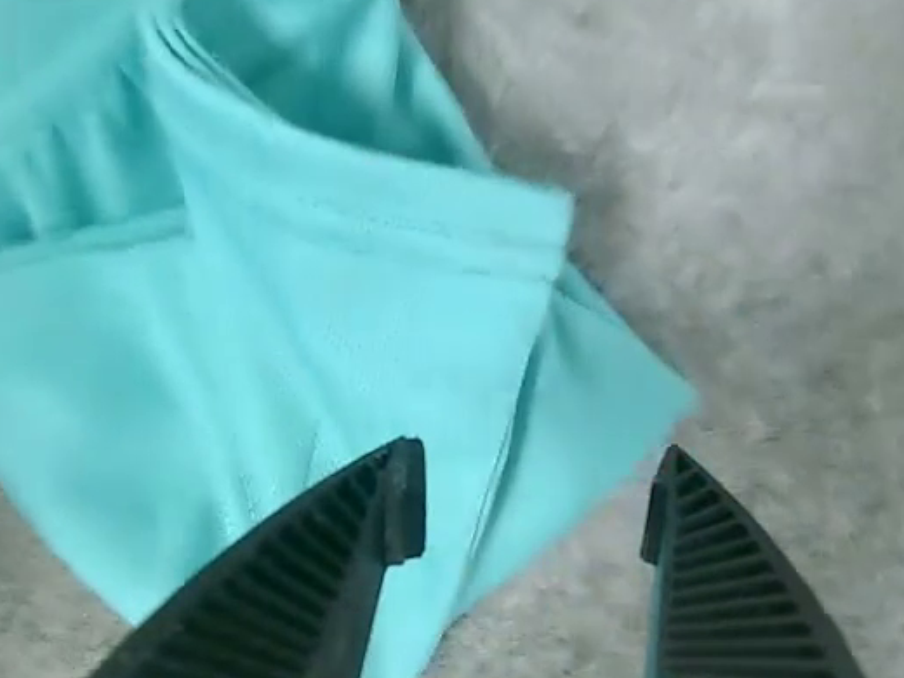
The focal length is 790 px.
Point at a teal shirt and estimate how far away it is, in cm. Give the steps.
Location: (256, 319)
Edges: (7, 492), (454, 101)
Size in the image = √((454 - 7)² + (492 - 101)²) = 594 px
Actual size ≈ 14.6 cm
Depth = focal length · actual size / size in the image = 790 · 14.6 / 594 = 19.4 cm
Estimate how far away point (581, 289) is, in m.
0.190
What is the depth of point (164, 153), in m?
0.181
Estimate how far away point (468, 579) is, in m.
0.208
